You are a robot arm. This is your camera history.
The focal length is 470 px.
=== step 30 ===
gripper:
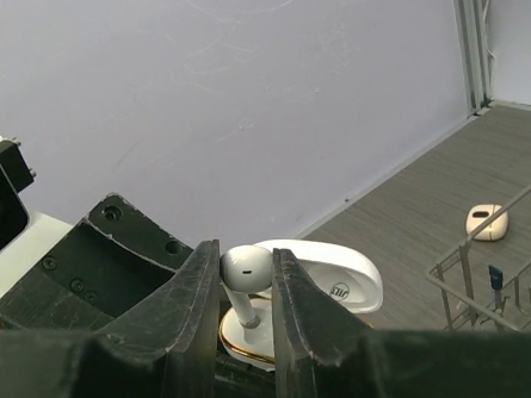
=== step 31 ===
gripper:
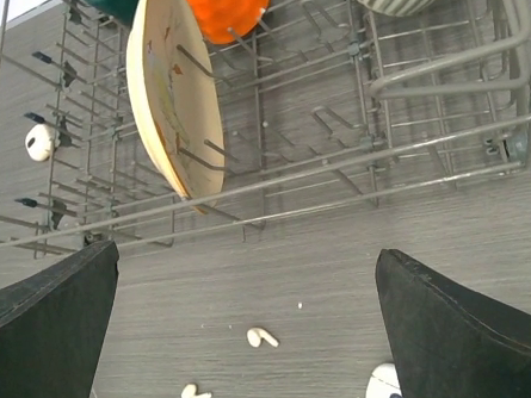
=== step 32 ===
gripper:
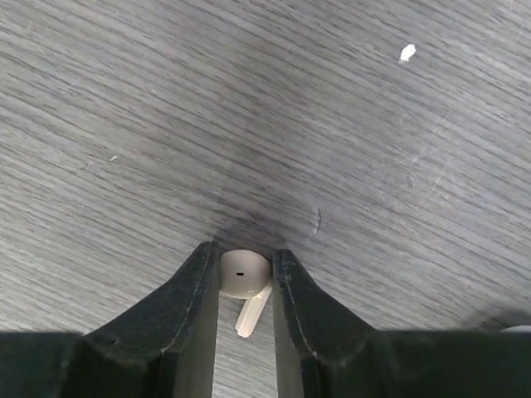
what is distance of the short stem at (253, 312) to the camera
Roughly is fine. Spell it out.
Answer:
six inches
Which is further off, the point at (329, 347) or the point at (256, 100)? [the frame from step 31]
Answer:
the point at (256, 100)
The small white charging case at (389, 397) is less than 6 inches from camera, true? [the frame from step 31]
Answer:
no
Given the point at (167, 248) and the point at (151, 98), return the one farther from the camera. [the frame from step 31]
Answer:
the point at (167, 248)
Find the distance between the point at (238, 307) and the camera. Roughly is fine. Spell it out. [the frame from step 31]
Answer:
nineteen inches
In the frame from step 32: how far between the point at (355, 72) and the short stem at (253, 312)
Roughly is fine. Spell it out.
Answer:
three inches
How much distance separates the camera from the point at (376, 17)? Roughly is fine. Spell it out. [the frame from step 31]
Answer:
nineteen inches
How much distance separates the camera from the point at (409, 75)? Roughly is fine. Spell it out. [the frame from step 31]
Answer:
eight inches
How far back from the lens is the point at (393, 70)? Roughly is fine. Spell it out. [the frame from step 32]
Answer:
five inches
